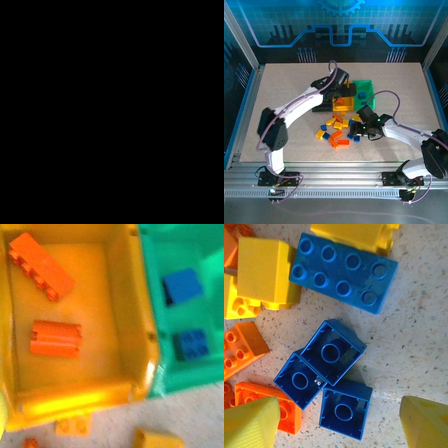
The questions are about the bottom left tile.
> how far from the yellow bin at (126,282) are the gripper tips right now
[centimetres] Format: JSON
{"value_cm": 15.0}
